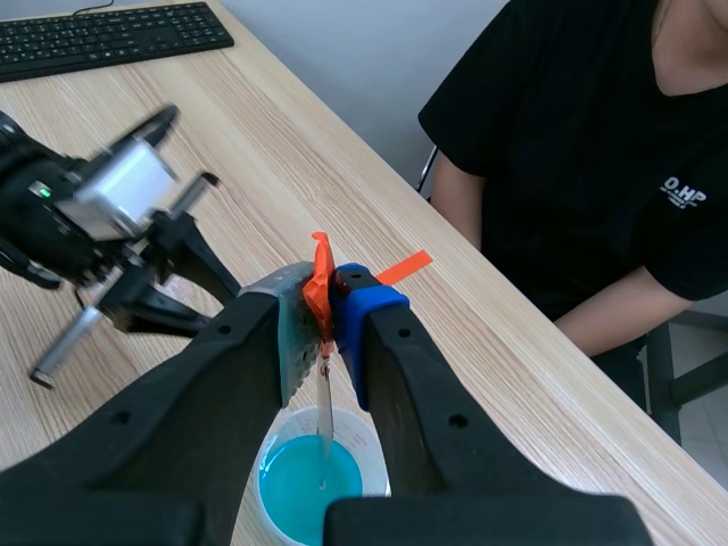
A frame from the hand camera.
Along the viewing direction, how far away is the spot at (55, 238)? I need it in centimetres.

24.7 centimetres

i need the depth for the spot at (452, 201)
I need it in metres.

0.677 metres

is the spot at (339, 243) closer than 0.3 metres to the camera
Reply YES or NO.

NO

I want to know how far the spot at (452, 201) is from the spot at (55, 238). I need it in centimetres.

53.1 centimetres

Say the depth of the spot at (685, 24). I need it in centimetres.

43.0 centimetres

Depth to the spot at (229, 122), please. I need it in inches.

24.3 inches

